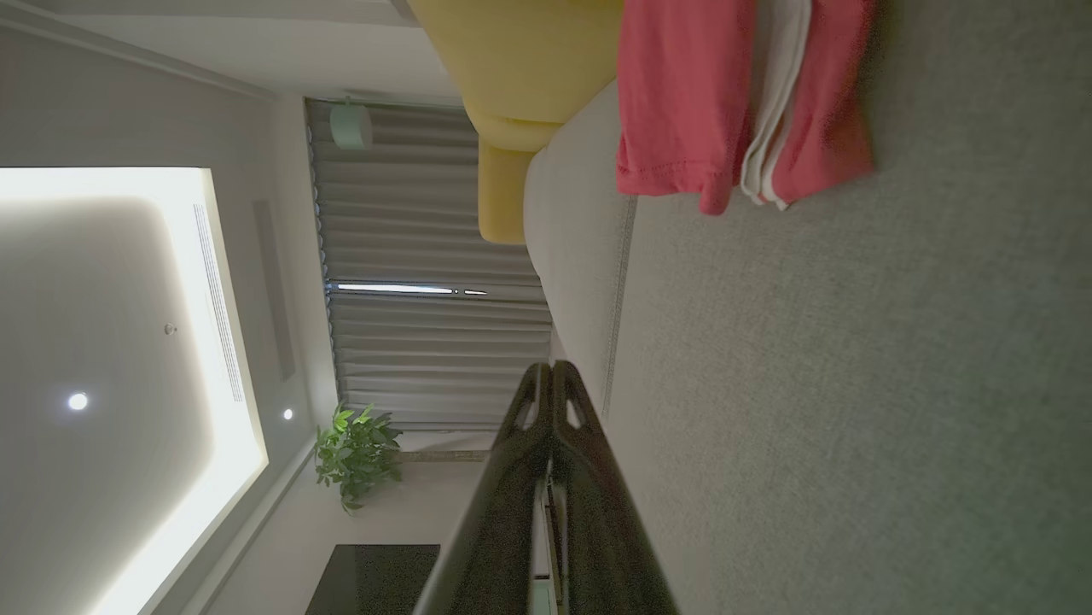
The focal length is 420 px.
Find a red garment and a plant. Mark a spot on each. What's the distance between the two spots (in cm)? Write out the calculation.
Red garment: pixel (684, 45), depth ≈ 18.2 cm
Plant: pixel (354, 445), depth ≈ 328.0 cm
Gap in the image plane ≈ 182.7 cm
Depth gap = 328.0 − 18.2 = 309.8 cm
Straight-line distance = √(gap in the image plane² + depth gap²) = √(182.7² + 309.8²) = 359.7 cm
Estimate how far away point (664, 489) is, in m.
0.27
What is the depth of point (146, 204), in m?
2.20
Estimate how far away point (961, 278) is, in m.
0.11
